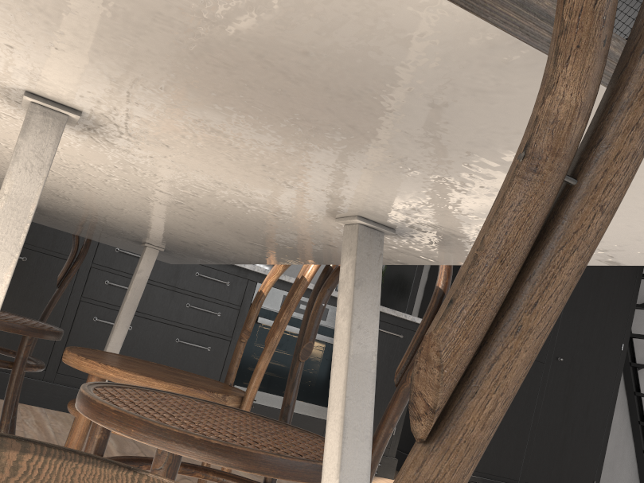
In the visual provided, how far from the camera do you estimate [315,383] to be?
3.93 m

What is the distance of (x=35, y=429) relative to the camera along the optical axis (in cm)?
280

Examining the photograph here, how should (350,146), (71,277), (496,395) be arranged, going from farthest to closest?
(71,277)
(350,146)
(496,395)

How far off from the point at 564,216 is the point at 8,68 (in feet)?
1.70

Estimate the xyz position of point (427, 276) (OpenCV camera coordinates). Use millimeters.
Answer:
(748, 248, 4993)

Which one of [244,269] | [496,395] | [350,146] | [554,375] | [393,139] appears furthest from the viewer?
[554,375]

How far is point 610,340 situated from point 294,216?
14.8 feet

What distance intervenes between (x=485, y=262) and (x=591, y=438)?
5.05 metres

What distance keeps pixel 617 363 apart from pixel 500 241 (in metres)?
5.13

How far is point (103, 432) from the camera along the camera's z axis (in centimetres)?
110

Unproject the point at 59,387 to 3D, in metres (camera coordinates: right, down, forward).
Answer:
(-1.25, 0.69, 3.34)

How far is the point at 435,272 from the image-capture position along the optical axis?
4921 mm

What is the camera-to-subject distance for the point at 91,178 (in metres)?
1.08

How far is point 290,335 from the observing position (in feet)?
12.7

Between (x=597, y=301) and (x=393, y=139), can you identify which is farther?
(x=597, y=301)

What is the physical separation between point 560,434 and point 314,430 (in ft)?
5.94

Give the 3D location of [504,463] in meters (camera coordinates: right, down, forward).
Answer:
(1.16, 1.41, 4.48)

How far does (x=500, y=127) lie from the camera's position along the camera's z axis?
45cm

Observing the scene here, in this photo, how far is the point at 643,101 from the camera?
271mm

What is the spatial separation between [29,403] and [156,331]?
0.67 metres

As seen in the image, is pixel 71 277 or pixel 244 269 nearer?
pixel 71 277

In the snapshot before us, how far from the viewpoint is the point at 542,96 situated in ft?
0.89

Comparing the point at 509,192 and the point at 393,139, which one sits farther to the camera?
the point at 393,139
